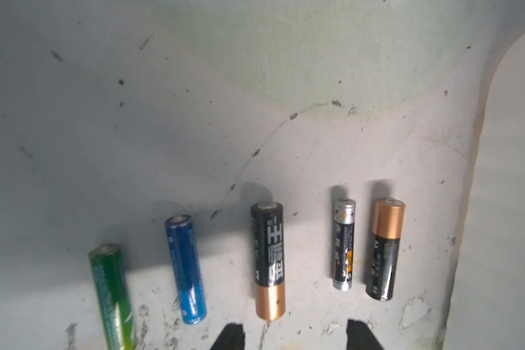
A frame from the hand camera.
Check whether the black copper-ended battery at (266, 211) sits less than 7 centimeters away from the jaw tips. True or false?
true
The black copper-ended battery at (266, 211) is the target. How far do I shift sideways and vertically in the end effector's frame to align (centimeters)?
The in-plane displacement from the gripper axis to the black copper-ended battery at (266, 211) amounts to 1.2 centimeters to the left and 2.3 centimeters up.
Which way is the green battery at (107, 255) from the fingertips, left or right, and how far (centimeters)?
For the green battery at (107, 255): 7.0 centimeters to the left.
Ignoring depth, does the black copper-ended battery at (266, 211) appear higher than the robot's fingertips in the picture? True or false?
True.
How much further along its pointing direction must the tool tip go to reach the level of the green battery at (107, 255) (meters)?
Around 0.015 meters to go.
